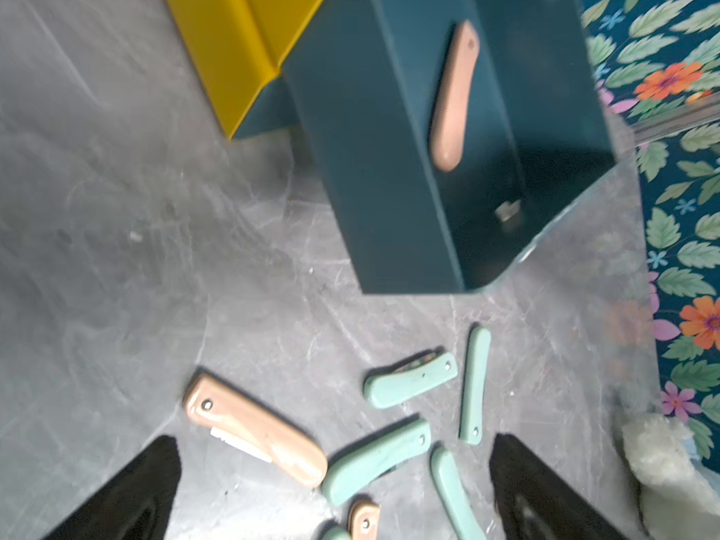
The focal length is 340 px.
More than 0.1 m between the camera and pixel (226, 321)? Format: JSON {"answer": true}
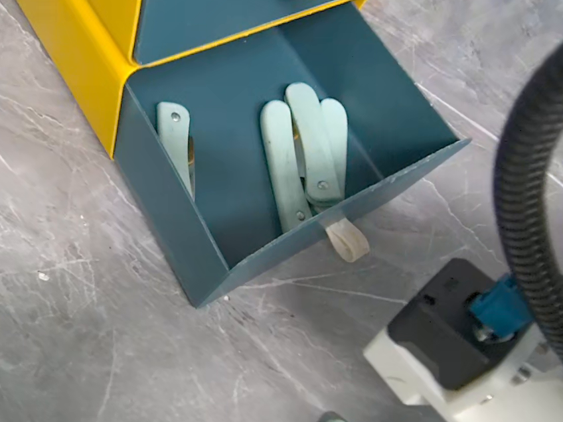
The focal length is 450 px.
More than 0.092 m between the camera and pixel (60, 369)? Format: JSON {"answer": true}
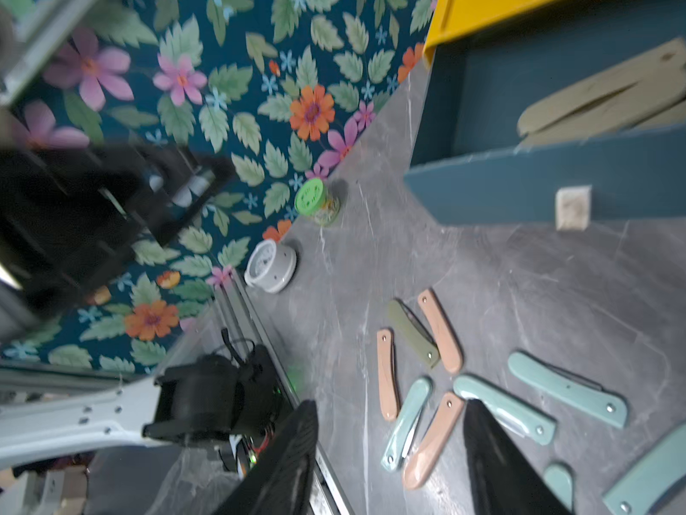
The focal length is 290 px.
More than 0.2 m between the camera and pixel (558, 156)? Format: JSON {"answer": false}
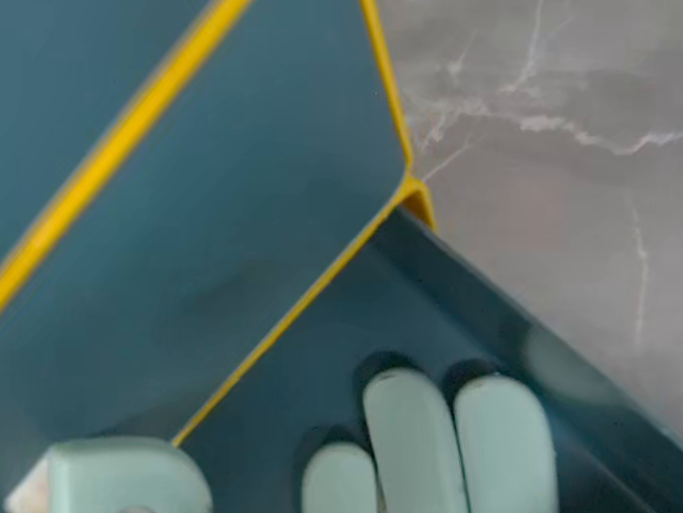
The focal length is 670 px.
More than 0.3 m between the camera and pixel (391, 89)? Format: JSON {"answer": false}
